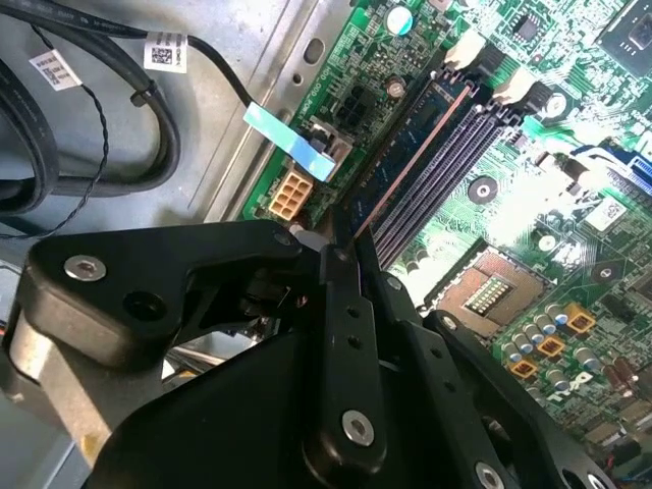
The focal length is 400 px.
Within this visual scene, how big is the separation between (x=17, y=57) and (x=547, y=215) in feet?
0.72

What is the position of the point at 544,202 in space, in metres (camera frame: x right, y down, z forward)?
(0.091, -0.017, 0.166)

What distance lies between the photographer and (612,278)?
0.18 m

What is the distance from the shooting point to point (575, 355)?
0.681ft

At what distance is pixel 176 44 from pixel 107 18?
36mm

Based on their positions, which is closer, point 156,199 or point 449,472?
point 449,472

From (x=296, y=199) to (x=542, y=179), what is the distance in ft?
0.33

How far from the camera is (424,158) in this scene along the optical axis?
153 millimetres

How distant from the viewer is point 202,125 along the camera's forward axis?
6.58 inches

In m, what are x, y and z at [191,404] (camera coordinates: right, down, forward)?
(-0.021, 0.025, 0.062)

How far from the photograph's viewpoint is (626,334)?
7.90 inches

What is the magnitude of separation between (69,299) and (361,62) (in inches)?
4.66

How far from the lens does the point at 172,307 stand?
0.07m

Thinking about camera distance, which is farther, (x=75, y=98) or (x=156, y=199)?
(x=156, y=199)

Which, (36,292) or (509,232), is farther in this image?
(509,232)

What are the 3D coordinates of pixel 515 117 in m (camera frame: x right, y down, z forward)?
(0.065, -0.043, 0.136)

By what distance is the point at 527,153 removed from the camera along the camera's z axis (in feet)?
0.51

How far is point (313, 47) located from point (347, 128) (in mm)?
33

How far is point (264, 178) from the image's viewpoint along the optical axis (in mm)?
164

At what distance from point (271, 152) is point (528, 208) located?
10.9 centimetres

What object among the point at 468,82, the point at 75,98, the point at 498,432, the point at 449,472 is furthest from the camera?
the point at 75,98

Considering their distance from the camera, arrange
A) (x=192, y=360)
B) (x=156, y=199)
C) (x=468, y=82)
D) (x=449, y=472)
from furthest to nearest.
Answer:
(x=192, y=360) > (x=156, y=199) > (x=468, y=82) > (x=449, y=472)

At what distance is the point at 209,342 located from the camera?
0.22 meters
